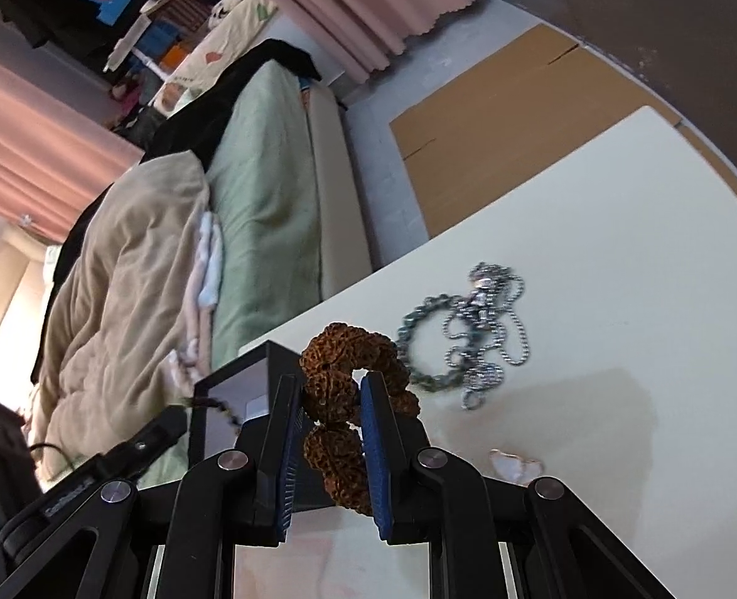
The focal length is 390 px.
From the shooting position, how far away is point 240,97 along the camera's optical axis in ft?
3.308

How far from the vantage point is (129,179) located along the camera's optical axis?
64.6 centimetres

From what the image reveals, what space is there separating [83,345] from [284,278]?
1.880 ft

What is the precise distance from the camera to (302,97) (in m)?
1.090

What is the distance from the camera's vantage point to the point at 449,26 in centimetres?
129.8

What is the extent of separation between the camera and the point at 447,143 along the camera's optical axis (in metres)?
1.012

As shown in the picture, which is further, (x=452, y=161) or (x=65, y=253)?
(x=452, y=161)

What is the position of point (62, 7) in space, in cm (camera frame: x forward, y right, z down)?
(111.7, -159.8, -158.8)

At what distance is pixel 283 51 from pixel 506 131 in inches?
29.73

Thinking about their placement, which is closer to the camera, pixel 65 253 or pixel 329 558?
pixel 329 558

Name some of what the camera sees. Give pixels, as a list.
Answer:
- brown knobbly-bead bracelet (332, 459)

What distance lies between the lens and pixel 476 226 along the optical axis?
26.8 cm

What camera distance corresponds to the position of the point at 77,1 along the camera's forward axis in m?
1.234

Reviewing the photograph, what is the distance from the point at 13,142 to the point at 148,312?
183.1 centimetres

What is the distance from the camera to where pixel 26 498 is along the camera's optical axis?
0.131 metres

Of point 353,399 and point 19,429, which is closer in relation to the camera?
point 353,399

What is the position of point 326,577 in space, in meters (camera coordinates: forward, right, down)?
(0.213, -0.023, 0.189)

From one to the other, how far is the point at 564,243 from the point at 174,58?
2.014 meters
